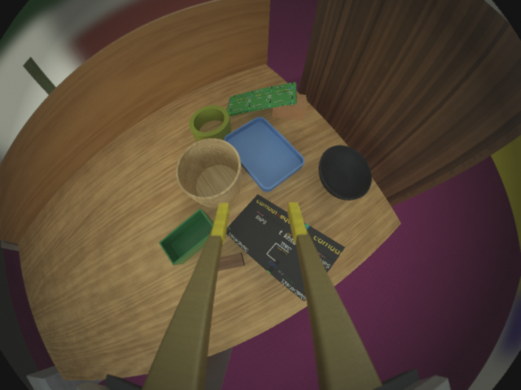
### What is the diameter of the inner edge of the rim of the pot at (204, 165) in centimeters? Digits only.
11

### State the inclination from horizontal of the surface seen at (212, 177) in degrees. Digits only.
0

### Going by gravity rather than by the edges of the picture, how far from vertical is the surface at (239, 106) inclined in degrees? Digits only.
68

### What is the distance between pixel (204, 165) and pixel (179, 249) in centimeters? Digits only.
19

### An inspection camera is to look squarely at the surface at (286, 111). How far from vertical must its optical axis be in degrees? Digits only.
90

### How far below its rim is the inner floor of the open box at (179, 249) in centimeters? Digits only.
5

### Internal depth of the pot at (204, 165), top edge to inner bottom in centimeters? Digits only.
9

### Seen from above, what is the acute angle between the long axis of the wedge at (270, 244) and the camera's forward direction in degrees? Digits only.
52

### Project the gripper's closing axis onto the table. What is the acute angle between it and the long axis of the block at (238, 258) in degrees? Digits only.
13

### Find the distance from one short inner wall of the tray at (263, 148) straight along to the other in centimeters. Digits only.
16

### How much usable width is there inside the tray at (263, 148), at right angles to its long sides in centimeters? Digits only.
11

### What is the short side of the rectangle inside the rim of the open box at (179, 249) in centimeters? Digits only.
5

